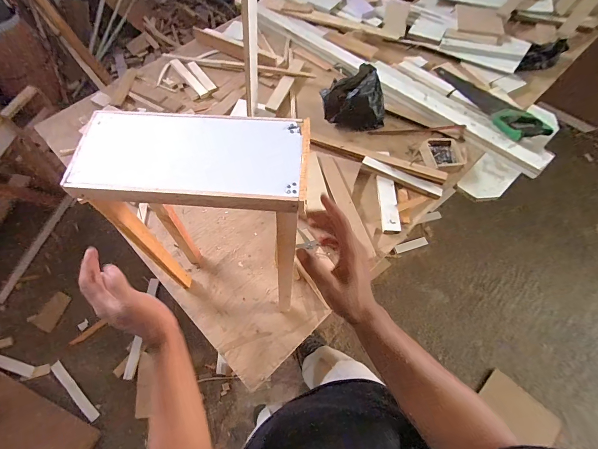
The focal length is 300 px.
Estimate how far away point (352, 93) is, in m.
0.917
